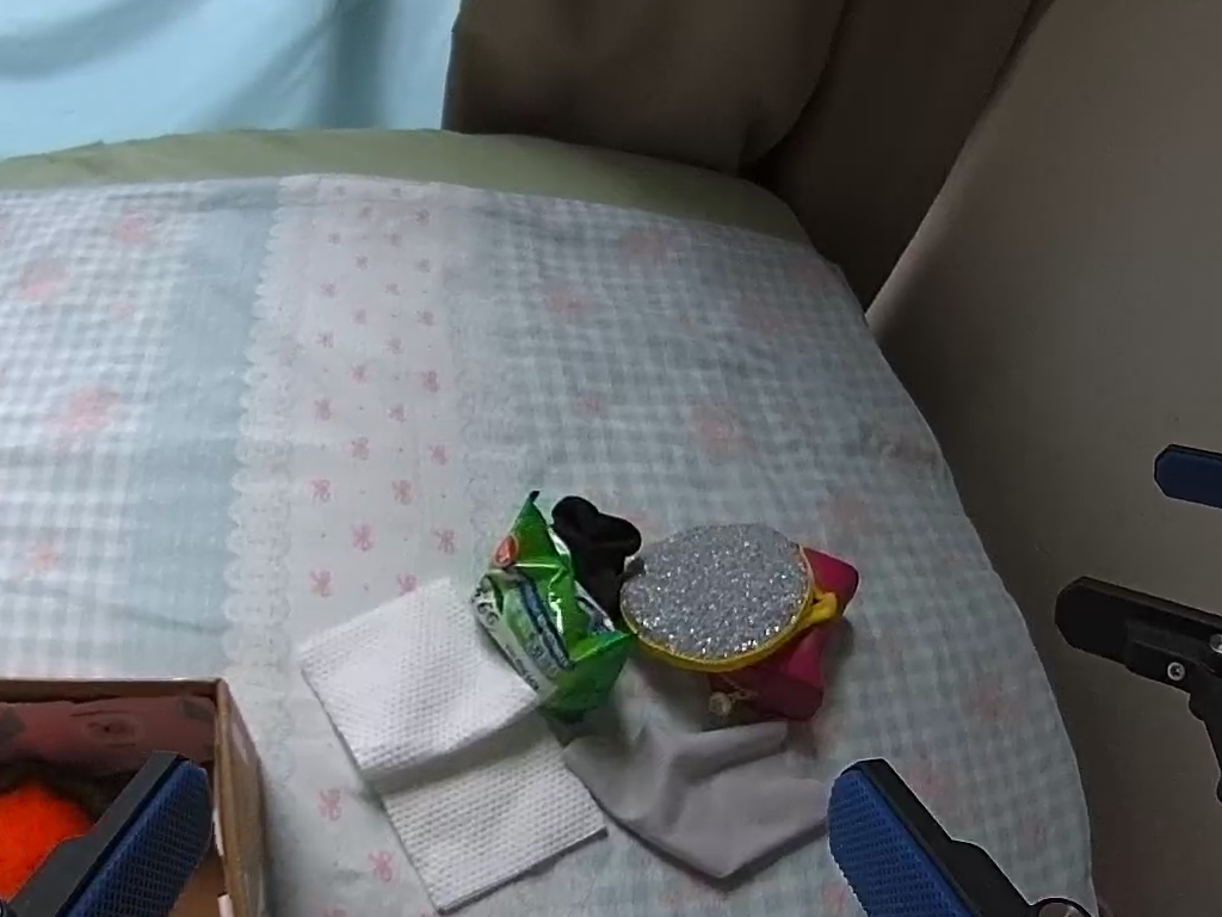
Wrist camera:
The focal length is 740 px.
The orange fur pom-pom doesn't move. Which way, right or left, does the green wet-wipe packet need to travel in the image to reach it?
a: left
b: right
=> a
Does the width of the green wet-wipe packet exceed 6.7cm?
a: No
b: Yes
=> a
The orange fur pom-pom remains still. In the picture, must the green wet-wipe packet travel down or up to get to it?
a: down
b: up
=> a
